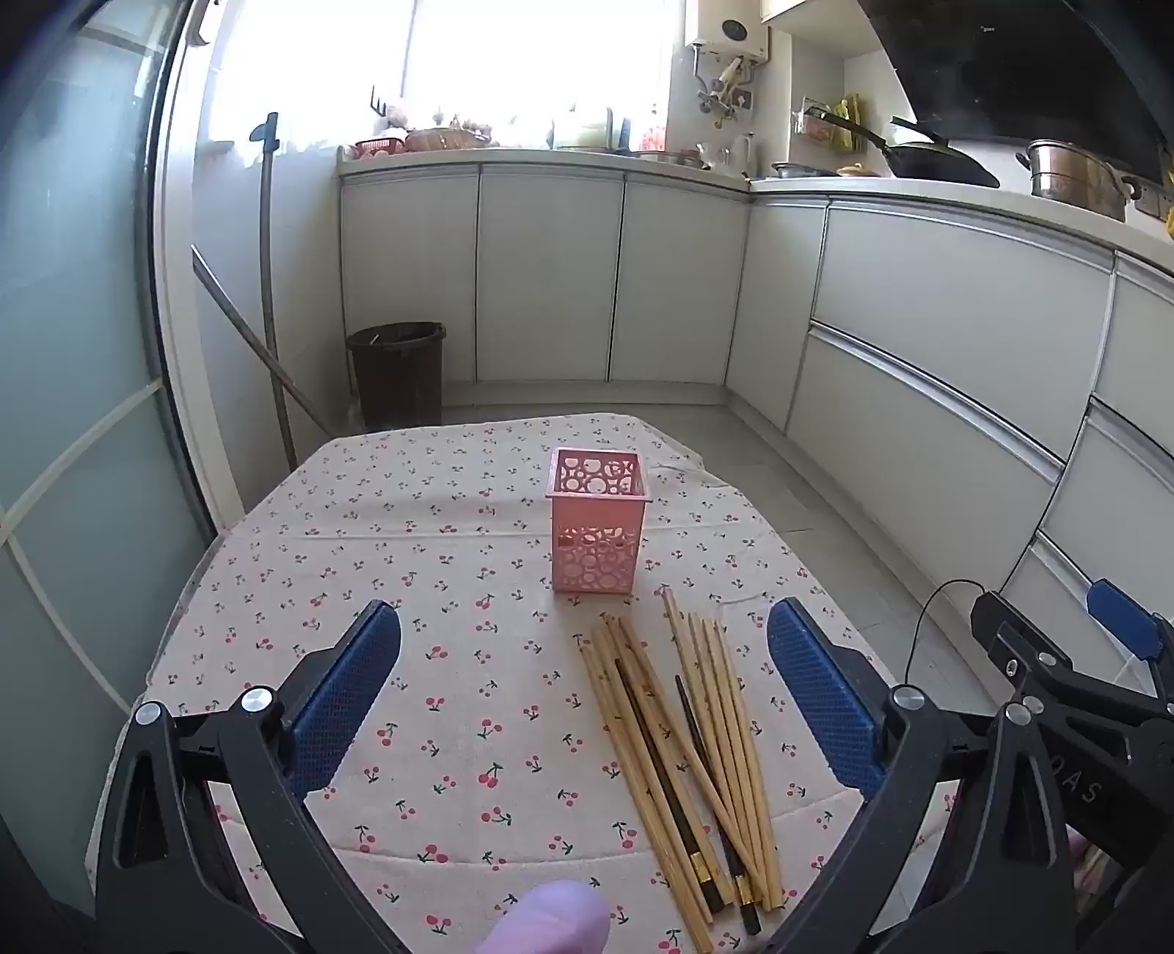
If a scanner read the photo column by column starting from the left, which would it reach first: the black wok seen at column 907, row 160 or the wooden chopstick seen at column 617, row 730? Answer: The wooden chopstick.
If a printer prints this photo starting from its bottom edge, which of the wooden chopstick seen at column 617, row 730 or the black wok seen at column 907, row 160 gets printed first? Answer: The wooden chopstick.
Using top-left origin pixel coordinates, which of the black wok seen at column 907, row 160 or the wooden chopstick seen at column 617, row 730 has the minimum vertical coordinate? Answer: The black wok.
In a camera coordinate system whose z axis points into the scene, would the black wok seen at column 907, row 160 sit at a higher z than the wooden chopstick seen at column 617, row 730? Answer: Yes.
